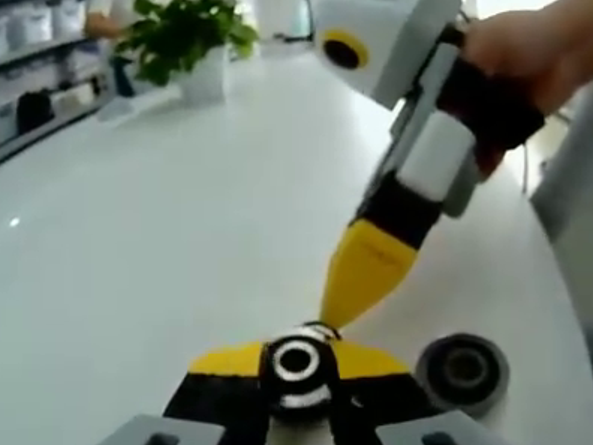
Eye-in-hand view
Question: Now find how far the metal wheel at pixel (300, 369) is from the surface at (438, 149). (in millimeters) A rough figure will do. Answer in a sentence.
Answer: distance from the surface at (438, 149) to the metal wheel at pixel (300, 369) is roughly 98 millimetres

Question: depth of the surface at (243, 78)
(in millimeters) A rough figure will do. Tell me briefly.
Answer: The camera depth at the surface at (243, 78) is 971 millimetres.

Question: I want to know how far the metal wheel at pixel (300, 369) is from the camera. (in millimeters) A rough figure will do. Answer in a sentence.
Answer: From the lens, the metal wheel at pixel (300, 369) is about 116 millimetres away.

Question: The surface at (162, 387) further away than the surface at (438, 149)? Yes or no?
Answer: yes

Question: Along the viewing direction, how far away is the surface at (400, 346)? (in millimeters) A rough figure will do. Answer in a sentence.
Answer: Relative to the camera, the surface at (400, 346) sits at a depth of 143 millimetres.

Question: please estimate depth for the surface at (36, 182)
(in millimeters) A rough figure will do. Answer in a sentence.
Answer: From the viewpoint of this photo, the surface at (36, 182) is 431 millimetres away.

